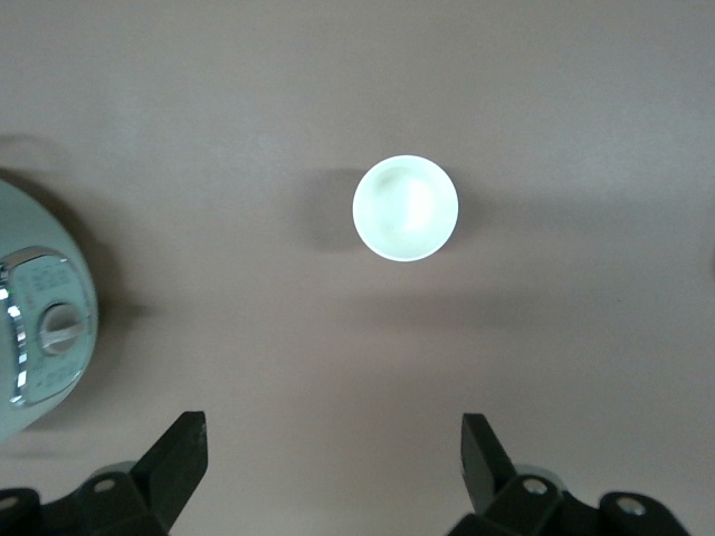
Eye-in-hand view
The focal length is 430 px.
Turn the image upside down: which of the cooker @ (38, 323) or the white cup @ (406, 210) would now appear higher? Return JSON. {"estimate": "the cooker"}
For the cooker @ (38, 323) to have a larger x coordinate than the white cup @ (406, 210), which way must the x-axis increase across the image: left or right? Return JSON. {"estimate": "left"}
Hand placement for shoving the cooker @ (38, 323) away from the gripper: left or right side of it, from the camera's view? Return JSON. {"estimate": "right"}
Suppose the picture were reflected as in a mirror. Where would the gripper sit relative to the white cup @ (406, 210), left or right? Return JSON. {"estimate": "right"}
